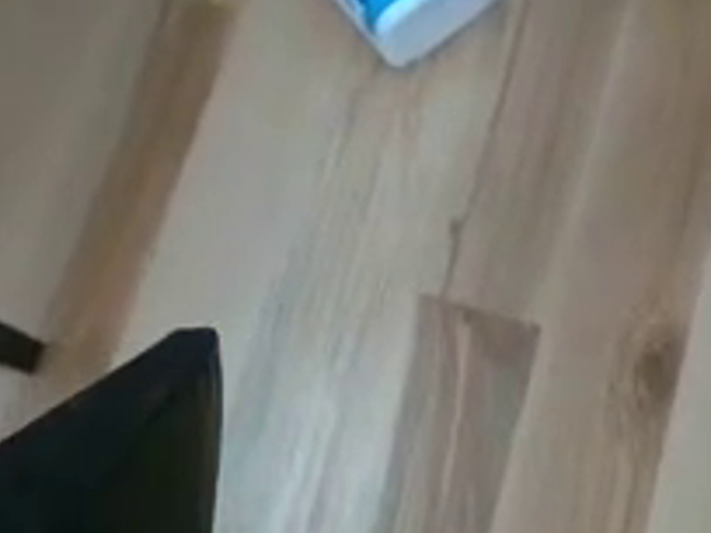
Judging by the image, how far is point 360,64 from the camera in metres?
0.389

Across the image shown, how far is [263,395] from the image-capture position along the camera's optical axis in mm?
365

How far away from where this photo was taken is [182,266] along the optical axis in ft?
1.249

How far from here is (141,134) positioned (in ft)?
1.297

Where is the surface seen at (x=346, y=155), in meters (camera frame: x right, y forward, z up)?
(-0.003, 0.382, 0.038)

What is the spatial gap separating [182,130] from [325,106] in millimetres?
51

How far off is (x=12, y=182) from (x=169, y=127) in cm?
5.9

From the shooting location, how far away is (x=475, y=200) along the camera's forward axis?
371mm

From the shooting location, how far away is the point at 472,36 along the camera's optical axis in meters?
0.386

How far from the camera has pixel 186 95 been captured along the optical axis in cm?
39.7

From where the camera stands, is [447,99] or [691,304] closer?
[691,304]

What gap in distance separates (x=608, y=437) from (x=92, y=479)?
289 mm

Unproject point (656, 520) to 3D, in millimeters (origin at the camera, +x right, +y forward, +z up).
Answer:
(89, 338, -75)

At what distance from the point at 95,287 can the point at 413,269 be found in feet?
0.352

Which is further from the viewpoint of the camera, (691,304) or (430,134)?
(430,134)

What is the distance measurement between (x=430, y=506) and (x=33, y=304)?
0.149 meters

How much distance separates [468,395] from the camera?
35.5 cm

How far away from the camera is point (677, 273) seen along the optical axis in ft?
1.164

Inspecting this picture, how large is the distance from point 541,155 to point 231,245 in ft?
0.352

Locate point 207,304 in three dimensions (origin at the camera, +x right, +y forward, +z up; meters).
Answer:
(-0.049, 0.376, -0.012)
